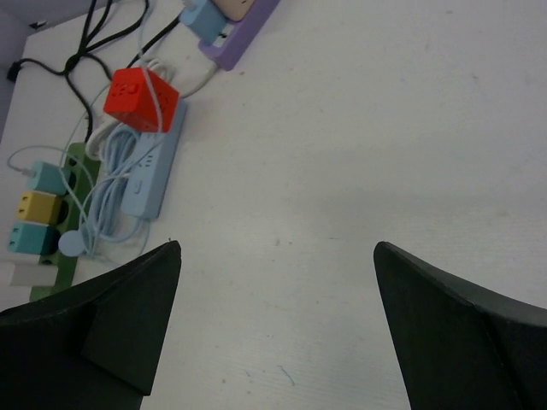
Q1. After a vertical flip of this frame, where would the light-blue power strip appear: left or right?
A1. left

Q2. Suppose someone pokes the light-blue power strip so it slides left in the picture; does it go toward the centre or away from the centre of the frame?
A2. away from the centre

